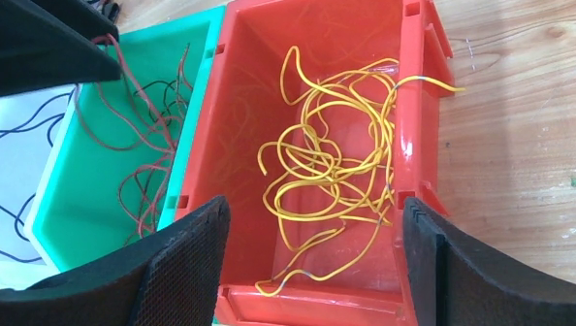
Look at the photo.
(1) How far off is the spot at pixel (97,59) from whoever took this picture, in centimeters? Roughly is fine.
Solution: 26
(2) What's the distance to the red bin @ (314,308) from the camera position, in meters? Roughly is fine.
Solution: 0.20
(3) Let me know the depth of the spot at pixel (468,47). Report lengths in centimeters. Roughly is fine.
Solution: 24
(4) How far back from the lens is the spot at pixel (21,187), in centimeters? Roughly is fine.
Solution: 38
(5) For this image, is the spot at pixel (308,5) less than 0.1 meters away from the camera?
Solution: no
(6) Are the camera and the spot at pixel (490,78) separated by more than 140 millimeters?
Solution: yes
